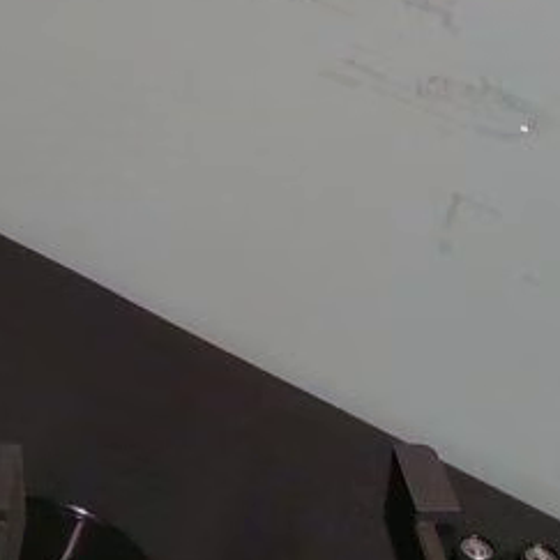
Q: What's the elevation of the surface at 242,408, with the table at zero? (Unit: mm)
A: Approximately 0 millimetres.
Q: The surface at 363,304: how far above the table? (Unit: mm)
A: Approximately 48 millimetres.
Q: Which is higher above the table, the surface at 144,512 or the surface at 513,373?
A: The surface at 513,373.
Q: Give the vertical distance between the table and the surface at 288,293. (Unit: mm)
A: Approximately 36 millimetres.
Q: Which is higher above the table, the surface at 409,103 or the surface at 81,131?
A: The surface at 409,103.
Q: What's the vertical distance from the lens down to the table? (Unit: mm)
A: Approximately 240 millimetres.
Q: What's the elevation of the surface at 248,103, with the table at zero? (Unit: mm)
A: Approximately 112 millimetres.
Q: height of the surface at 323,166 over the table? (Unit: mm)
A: Approximately 100 millimetres.
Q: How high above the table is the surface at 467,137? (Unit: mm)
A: Approximately 139 millimetres.
